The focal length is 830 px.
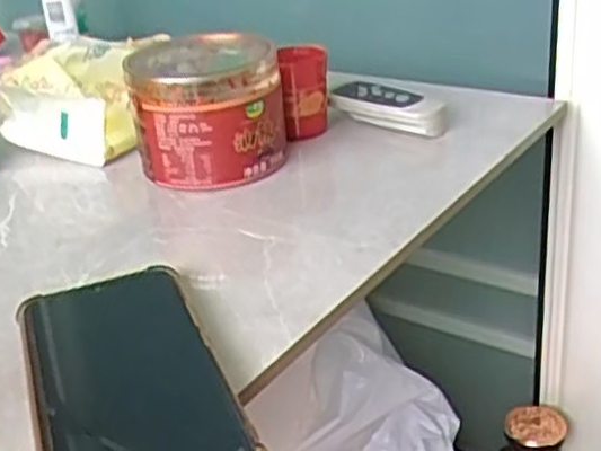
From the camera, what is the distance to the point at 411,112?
58.6 cm

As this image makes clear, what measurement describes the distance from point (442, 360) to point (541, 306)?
135mm

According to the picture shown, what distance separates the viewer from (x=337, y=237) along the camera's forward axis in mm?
458

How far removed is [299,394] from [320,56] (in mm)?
274

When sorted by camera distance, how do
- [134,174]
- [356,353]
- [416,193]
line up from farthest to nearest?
[356,353], [134,174], [416,193]

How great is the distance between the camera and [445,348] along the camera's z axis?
2.731ft

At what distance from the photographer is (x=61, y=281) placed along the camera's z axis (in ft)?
1.452

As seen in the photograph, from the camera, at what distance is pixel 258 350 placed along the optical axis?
0.371m

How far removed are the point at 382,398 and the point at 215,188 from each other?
30.9 centimetres

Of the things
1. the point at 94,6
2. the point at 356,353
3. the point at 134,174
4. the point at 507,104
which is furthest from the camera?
the point at 94,6

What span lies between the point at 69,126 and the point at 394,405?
37.8 centimetres

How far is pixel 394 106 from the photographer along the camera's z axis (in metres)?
0.591

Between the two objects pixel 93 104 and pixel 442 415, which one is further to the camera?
pixel 442 415

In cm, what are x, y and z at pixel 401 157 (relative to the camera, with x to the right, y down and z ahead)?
(7.1, -4.7, 57.5)

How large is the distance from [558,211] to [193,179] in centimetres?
33.7

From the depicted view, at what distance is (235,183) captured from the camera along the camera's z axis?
1.758 ft

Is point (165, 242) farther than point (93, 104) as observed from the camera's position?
No

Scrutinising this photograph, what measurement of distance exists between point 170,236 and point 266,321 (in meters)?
0.114

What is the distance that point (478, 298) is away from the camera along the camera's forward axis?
0.784m

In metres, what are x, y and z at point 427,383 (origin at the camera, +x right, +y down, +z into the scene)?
(0.118, 0.147, 0.767)

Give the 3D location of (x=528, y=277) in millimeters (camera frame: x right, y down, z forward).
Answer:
(202, 47, 734)

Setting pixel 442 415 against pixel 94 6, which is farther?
pixel 94 6

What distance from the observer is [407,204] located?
491 millimetres
